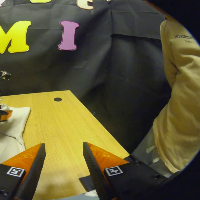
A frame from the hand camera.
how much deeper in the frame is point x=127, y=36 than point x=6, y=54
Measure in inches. around 13.1 in
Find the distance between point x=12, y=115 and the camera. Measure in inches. around 13.8 in
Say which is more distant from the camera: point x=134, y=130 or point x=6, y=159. point x=134, y=130
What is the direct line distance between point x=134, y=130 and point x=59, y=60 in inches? around 35.1 in
